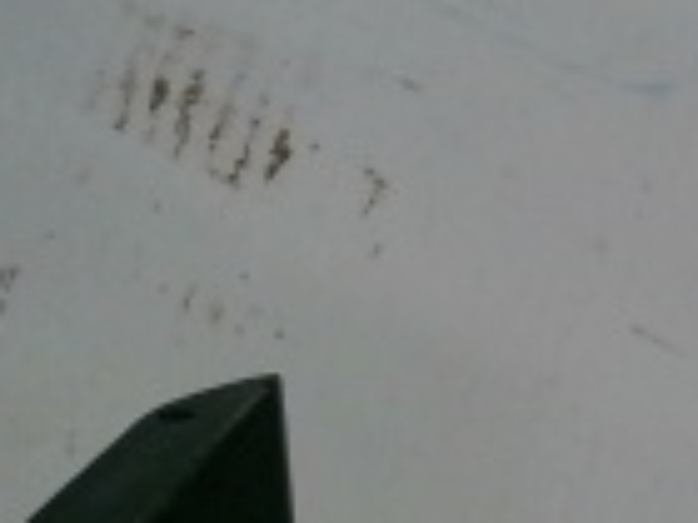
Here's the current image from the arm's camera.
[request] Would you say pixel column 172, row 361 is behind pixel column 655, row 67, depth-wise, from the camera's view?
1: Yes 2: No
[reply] 1: Yes
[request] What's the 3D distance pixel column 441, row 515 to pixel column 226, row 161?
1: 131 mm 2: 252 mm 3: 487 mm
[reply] 1: 131 mm
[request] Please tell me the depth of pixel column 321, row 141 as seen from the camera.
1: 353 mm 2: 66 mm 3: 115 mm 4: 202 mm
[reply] 1: 353 mm
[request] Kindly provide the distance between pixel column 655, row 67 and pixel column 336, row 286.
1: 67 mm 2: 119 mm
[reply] 2: 119 mm
